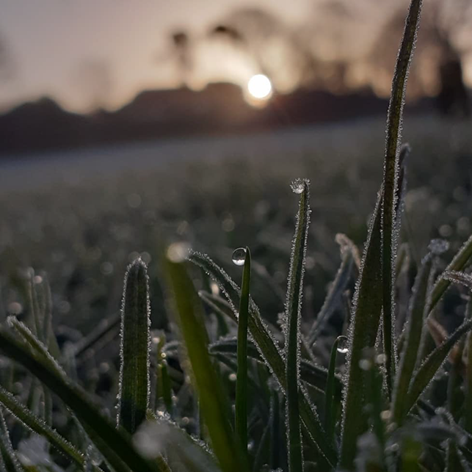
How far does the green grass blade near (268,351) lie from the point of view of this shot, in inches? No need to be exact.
6
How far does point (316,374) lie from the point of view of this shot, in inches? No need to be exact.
7
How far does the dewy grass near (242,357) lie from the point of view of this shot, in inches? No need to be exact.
6
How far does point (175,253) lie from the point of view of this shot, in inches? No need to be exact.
4
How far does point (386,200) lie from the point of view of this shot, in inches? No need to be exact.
6
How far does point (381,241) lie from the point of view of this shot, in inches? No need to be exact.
6
